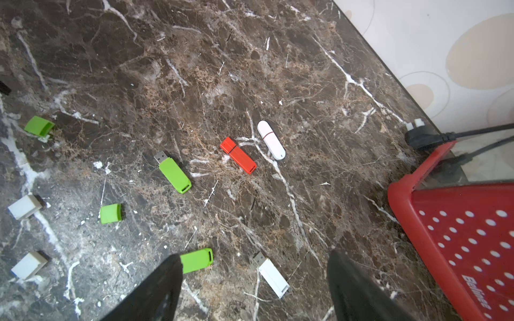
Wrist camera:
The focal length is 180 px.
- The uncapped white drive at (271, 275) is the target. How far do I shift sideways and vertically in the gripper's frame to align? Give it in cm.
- The gripper should go 1.7 centimeters right and 12.7 centimeters down.
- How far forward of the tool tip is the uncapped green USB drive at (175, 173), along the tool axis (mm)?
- I'd say 126 millimeters.
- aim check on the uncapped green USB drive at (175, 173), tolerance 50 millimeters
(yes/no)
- No
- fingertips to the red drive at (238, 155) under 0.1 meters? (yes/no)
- No
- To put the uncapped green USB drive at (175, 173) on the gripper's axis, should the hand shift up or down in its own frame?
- You'd move down.
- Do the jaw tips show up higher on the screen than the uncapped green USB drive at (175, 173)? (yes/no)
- No.
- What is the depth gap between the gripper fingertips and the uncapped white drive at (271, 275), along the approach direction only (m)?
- Still 0.075 meters.
